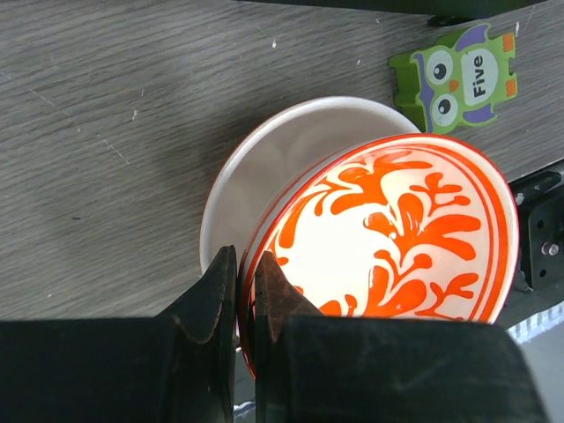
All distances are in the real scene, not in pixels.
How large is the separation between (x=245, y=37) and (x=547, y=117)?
0.22m

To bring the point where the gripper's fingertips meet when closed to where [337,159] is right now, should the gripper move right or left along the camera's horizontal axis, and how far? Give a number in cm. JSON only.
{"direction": "right", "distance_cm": 3.2}

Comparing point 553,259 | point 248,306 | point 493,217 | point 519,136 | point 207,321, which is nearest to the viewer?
point 207,321

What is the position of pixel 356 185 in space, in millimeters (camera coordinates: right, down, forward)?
(30, -11, 161)

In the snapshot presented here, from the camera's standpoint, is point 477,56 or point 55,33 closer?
point 55,33

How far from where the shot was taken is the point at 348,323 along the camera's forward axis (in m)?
0.04

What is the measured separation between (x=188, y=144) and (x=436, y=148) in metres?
0.11

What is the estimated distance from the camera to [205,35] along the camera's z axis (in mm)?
180

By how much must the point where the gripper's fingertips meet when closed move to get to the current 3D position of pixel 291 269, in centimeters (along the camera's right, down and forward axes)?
(1.9, 0.6, 1.5)

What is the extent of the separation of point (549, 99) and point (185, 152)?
0.804 ft

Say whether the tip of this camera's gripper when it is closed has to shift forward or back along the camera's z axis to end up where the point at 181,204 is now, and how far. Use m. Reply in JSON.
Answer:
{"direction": "forward", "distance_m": 0.046}

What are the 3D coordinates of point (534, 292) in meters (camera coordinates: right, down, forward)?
(0.193, 0.062, 0.307)

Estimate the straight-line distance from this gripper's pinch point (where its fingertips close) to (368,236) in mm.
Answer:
60

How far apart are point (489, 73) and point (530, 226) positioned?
4.65 inches

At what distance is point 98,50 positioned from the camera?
16.4 centimetres

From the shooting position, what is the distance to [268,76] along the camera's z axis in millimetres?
195

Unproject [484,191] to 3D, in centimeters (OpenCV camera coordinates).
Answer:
(7.8, -0.8, 15.4)

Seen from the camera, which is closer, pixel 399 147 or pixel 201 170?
pixel 399 147

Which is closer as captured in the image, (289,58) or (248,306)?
(248,306)

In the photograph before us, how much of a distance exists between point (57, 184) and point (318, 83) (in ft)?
0.46

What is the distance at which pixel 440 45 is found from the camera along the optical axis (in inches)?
8.16

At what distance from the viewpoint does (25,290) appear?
0.18 metres

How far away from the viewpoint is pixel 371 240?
0.575 feet

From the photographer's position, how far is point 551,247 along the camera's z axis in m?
0.29

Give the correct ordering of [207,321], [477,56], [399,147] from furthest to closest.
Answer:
1. [477,56]
2. [399,147]
3. [207,321]

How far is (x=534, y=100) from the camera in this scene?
265mm

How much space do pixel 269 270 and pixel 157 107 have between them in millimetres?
110
